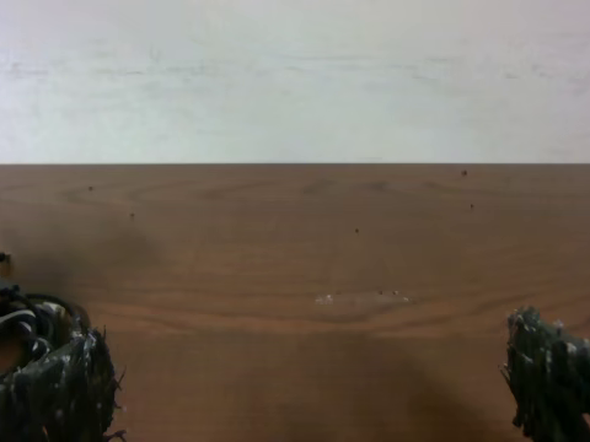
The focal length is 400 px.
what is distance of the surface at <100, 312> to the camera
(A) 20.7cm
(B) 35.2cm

(B)

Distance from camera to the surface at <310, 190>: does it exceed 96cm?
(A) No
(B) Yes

(A)

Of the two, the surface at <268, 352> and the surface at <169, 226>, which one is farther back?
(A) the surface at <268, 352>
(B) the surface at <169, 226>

(B)

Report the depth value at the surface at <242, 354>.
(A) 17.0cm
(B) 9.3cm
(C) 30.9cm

(C)

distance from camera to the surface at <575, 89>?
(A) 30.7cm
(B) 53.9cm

(B)

